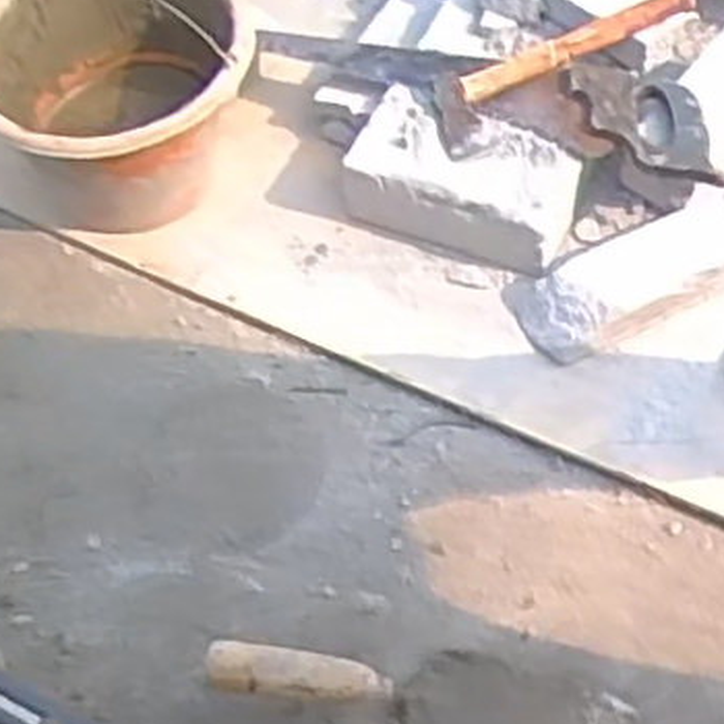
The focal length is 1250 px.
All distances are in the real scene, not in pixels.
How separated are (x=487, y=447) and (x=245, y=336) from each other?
10.17 inches

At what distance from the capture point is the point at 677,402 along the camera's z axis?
1.07 meters

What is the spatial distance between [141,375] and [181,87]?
33.8 centimetres

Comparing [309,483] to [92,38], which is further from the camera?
[92,38]

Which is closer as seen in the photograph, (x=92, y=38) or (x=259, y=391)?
(x=259, y=391)

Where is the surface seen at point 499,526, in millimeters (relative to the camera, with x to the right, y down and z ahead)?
(114, 135, 1031)

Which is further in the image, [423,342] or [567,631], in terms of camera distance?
[423,342]

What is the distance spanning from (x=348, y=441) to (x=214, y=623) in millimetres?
192

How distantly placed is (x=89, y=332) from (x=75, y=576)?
25.0 centimetres

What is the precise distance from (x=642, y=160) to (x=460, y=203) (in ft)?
0.56

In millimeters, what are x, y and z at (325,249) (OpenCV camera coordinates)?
(-35, -110, 1211)

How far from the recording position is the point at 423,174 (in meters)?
1.15

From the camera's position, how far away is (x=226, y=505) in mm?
1063

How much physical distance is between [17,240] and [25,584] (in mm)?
382

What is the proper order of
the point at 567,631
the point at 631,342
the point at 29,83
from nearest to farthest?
the point at 567,631
the point at 631,342
the point at 29,83

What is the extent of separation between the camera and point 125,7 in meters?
1.26

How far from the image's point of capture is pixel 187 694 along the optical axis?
3.166ft

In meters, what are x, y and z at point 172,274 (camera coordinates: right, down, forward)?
(-0.182, -0.085, 1.213)

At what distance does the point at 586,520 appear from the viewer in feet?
3.35

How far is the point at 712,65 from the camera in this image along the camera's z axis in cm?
121.4

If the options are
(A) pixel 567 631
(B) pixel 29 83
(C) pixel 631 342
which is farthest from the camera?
(B) pixel 29 83

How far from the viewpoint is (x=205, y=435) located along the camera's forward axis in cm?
109.9

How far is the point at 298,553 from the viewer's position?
103.1cm
